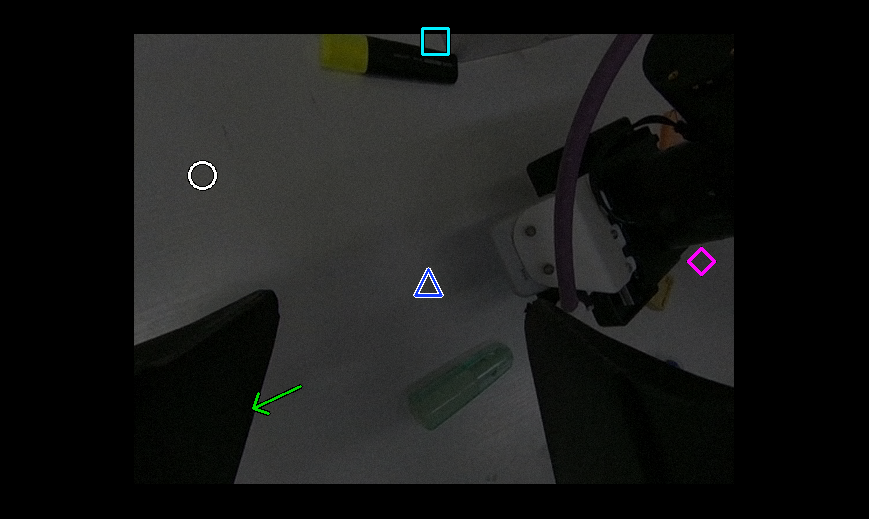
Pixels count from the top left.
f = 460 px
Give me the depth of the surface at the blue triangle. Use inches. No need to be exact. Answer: 13
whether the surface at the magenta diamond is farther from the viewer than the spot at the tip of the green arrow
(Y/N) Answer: Y.
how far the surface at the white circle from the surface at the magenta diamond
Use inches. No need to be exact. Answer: 17
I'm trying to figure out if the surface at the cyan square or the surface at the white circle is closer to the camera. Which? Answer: surface at the white circle
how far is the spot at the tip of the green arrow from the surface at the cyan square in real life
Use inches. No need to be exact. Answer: 13
